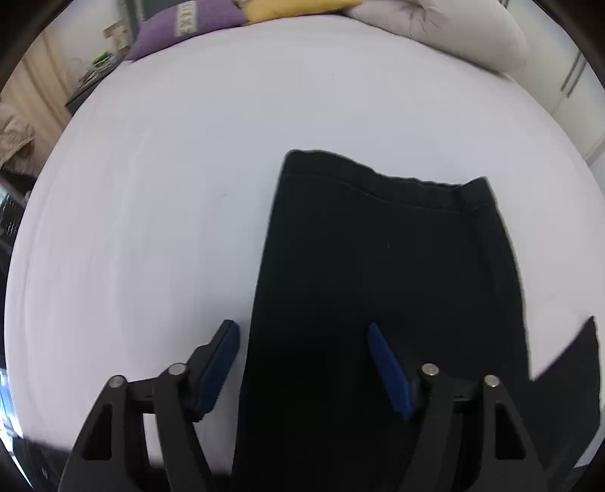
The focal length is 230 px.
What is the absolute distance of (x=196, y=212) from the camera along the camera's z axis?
0.134m

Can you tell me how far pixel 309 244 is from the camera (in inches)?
5.00

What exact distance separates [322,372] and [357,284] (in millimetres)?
50

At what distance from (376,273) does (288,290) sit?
0.166ft

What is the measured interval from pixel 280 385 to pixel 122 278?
11.8cm

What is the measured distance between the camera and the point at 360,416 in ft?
0.329

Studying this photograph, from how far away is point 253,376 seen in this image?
4.14 inches

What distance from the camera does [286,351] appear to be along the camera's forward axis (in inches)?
4.33

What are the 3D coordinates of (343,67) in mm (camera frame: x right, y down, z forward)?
(54, -250, 219)

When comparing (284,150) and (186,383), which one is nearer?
(186,383)

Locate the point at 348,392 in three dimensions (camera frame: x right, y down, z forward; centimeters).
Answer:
(2.4, 6.7, 10.5)

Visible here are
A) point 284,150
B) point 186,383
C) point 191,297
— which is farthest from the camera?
point 284,150

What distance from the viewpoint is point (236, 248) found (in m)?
0.126

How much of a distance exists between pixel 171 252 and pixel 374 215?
4.99 inches

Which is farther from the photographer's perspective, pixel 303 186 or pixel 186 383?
pixel 303 186

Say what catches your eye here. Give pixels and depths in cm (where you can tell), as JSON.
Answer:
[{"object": "flat pant leg", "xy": [378, 265], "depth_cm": 12.9}, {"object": "yellow pillow", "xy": [298, 7]}, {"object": "purple pillow", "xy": [181, 27]}, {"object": "pale quilt", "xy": [446, 30]}, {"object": "white bed sheet", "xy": [170, 189], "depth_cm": 14.1}]

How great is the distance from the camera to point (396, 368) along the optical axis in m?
0.076

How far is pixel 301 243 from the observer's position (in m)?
0.127
